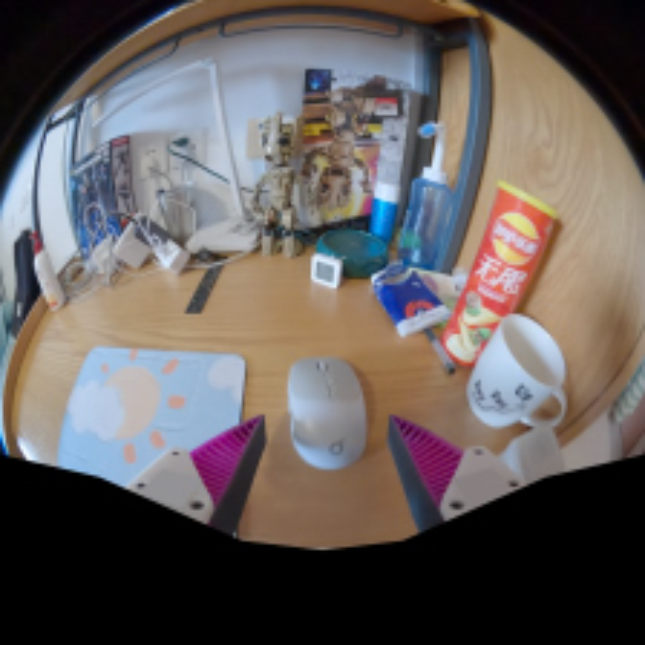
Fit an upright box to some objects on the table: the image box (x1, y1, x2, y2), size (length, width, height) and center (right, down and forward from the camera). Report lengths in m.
1. white computer mouse: [288, 357, 366, 469]; [0.097, 0.060, 0.040]; [0.003, 0.074, 0.204] m

